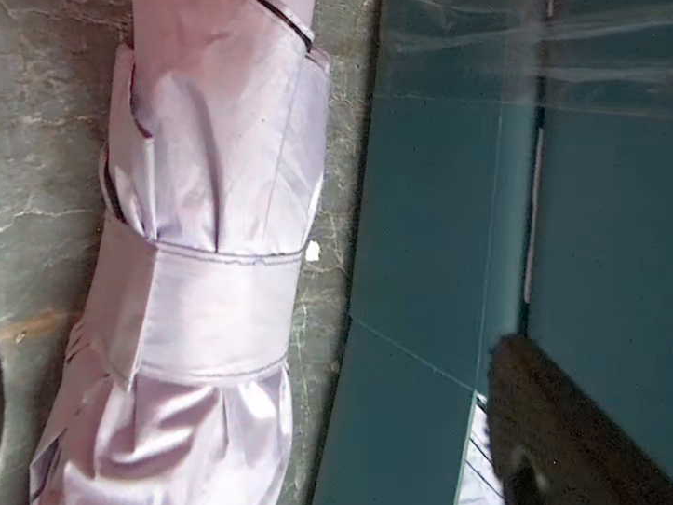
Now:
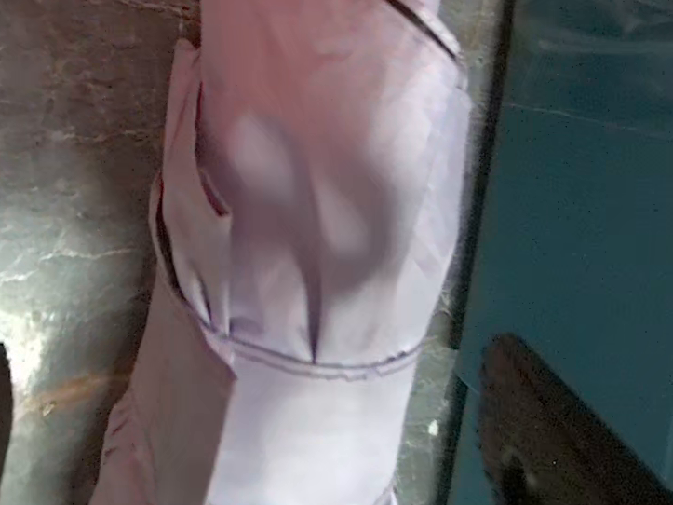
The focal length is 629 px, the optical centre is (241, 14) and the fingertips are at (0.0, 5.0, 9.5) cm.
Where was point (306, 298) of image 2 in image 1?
[210, 207]
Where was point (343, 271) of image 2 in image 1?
[235, 186]
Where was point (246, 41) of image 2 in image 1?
[163, 28]
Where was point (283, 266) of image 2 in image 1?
[193, 184]
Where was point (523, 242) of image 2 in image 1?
[391, 200]
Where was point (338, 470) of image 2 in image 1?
[236, 332]
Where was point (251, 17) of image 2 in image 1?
[166, 12]
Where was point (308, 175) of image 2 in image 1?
[208, 117]
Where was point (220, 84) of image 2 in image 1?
[146, 59]
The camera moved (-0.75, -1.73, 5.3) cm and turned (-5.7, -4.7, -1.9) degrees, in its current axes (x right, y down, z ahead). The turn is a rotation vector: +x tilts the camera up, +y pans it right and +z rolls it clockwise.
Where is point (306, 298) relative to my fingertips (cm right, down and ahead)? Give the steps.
In image 1: (210, 207)
Lens distortion: small
Corrected for the turn = (210, 207) rotated by (5.7, 4.7, 1.9) degrees = (257, 140)
Parallax in y = 140 − 298 = -158 px
Pixels from centre = 140 − 14 = 126 px
Depth = (focal length × move down − pixels from centre × move ahead) / parallax = (629 × (-1.73) − 126 × 5.3) / (-158) = (-1088.17 − 667.8) / (-158) = -1755.97 / (-158) = 11.1 cm
Right of the camera ≈ 1.2 cm
Down from the camera ≈ 4.7 cm
Offset = (right, down, depth) − fingertips = (1.2, 4.7, 11.1) − (0.0, 5.0, 9.5) = (1.2, -0.3, 1.6) cm
Is that point where the fingertips would close? no
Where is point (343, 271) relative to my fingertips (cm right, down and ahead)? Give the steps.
In image 1: (235, 186)
Lens distortion: small
Corrected for the turn = (235, 186) rotated by (5.7, 4.7, 1.9) degrees = (282, 121)
Parallax in y = 121 − 271 = -150 px
Pixels from centre = 121 − 14 = 107 px
Depth = (focal length × move down − pixels from centre × move ahead) / parallax = (629 × (-1.73) − 107 × 5.3) / (-150) = (-1088.17 − 567.1) / (-150) = -1655.27 / (-150) = 11.0 cm
Right of the camera ≈ 1.8 cm
Down from the camera ≈ 4.3 cm
Offset = (right, down, depth) − fingertips = (1.8, 4.3, 11.0) − (0.0, 5.0, 9.5) = (1.8, -0.7, 1.5) cm
Is that point where the fingertips would close? no
